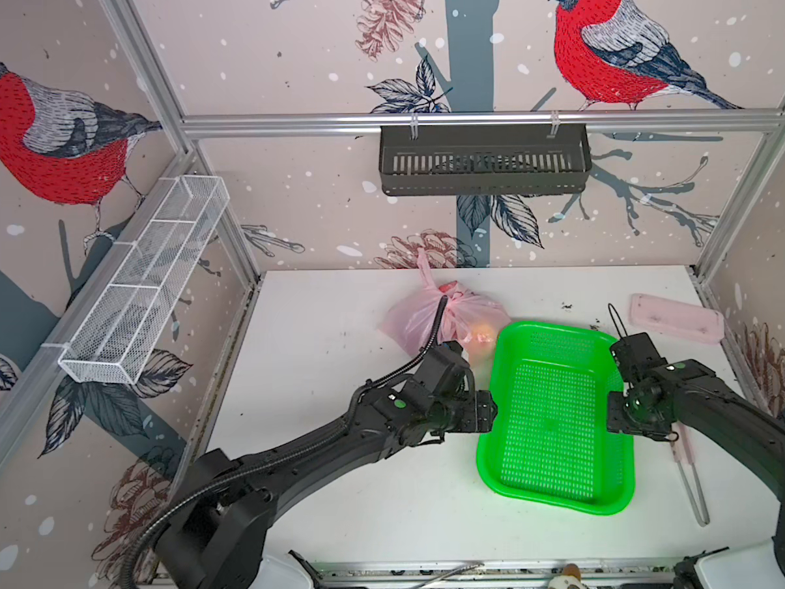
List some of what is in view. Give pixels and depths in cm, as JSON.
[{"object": "pink rectangular box", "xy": [687, 319], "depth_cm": 110.6}, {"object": "black hanging wire basket", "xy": [414, 160], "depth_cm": 97.4}]
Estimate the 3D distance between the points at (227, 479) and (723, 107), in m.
1.090
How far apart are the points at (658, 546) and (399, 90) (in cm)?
97.0
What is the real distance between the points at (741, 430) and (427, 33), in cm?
81.7
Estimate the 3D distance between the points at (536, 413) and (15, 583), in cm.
83.4
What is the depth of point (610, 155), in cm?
105.3
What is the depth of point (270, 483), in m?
0.456
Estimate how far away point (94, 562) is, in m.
0.740
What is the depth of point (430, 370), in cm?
65.1
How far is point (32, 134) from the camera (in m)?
0.657
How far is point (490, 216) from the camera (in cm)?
118.0
